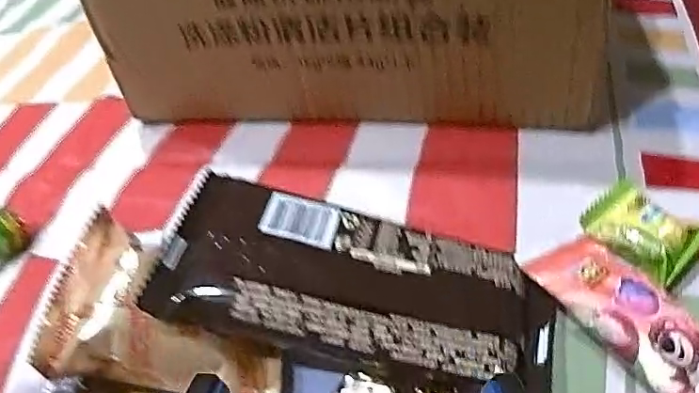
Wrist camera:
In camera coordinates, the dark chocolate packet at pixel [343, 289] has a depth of one hundred seventy-two millimetres.
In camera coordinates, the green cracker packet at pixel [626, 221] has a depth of one hundred ninety-two millimetres.
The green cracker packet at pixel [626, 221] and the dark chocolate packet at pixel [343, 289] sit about one hundred four millimetres from each other.
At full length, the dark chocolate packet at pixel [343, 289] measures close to one hundred twenty-five millimetres.
